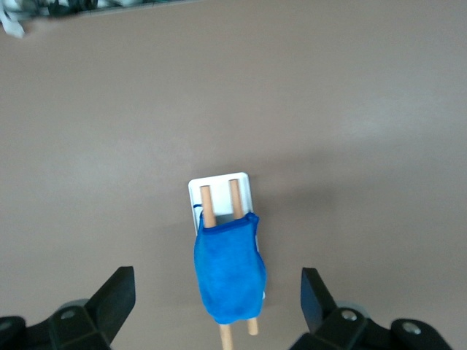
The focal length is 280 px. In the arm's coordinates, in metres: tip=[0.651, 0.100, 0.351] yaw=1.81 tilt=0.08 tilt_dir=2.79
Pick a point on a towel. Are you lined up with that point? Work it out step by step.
Towel: at (229, 265)
Spot straight below the gripper: (221, 209)
Gap right in the picture: about 0.010 m
Gap up in the picture: about -0.064 m
Picture right, in the arm's axes = (cos(yaw), sin(yaw)) = (cos(1.81), sin(1.81)) = (-0.237, 0.972)
Picture up, in the arm's axes = (-sin(yaw), cos(yaw)) = (-0.972, -0.237)
Move = gap right * picture right + gap up * picture up = 0.010 * (-0.237, 0.972) + (-0.064) * (-0.972, -0.237) = (0.060, 0.025) m
Goal = tip + move = (0.651, 0.100) + (0.060, 0.025) = (0.711, 0.125) m
Distance to move = sqrt(0.060^2 + 0.025^2) = 0.065 m
Lined up (within 0.02 m)? 0.065 >= 0.02, so no
